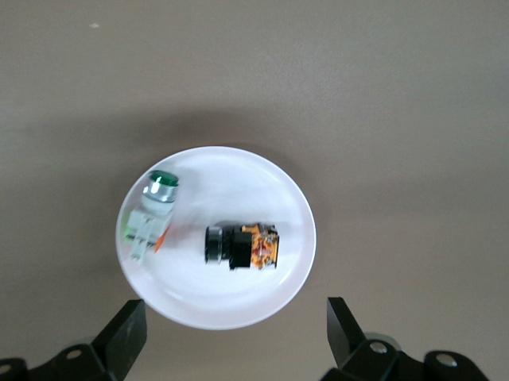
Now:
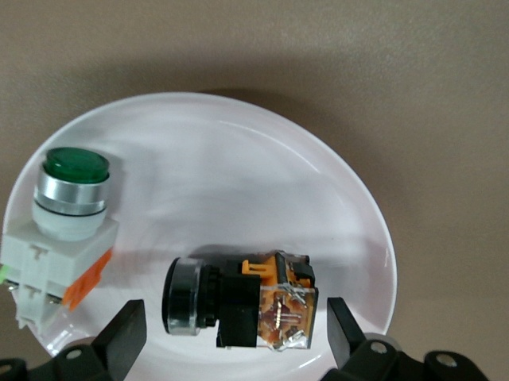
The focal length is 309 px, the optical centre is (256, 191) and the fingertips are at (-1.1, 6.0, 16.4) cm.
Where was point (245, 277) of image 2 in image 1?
[244, 233]
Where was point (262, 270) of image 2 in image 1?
[251, 229]
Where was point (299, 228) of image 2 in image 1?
[269, 210]
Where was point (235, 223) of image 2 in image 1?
[237, 208]
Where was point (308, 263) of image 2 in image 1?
[274, 227]
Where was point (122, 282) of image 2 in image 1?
[172, 245]
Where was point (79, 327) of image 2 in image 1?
[147, 271]
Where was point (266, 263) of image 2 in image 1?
[253, 227]
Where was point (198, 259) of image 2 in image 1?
[219, 227]
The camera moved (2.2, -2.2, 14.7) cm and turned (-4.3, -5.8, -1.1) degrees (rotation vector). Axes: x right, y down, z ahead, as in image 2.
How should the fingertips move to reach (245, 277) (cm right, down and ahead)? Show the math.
In image 1: (244, 233)
Lens distortion: small
Without the rotation = (244, 233) rotated by (4.3, 5.8, 1.1) degrees = (275, 210)
Parallax in y = 210 - 277 = -67 px
Pixels from centre = 210 - 191 = 19 px
Depth = (focal length · move down - pixels from centre · move ahead) / parallax = (309 · (-2.2) - 19 · 14.7) / (-67) = (-679.8 - 279.3) / (-67) = -959.1 / (-67) = 14.3 cm
Right of the camera = (x - centre x) · depth / focal length = (245 - 256) · 14.3 / 309 = -0.5 cm
Down from the camera = (y - centre y) · depth / focal length = (277 - 191) · 14.3 / 309 = 4.0 cm
Offset = (right, down, depth) - fingertips = (-0.5, 4.0, 14.3) - (-1.1, 6.0, 16.4) = (0.6, -2.0, -2.1) cm
Is that point where the fingertips would close? no
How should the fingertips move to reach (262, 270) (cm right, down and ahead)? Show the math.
In image 1: (251, 229)
Lens distortion: small
Without the rotation = (251, 229) rotated by (4.3, 5.8, 1.1) degrees = (282, 206)
Parallax in y = 206 - 270 = -64 px
Pixels from centre = 206 - 191 = 15 px
Depth = (focal length · move down - pixels from centre · move ahead) / parallax = (309 · (-2.2) - 15 · 14.7) / (-64) = (-679.8 - 220.5) / (-64) = -900.3 / (-64) = 14.1 cm
Right of the camera = (x - centre x) · depth / focal length = (262 - 256) · 14.1 / 309 = 0.3 cm
Down from the camera = (y - centre y) · depth / focal length = (270 - 191) · 14.1 / 309 = 3.6 cm
Offset = (right, down, depth) - fingertips = (0.3, 3.6, 14.1) - (-1.1, 6.0, 16.4) = (1.4, -2.4, -2.3) cm
Is that point where the fingertips would close? no
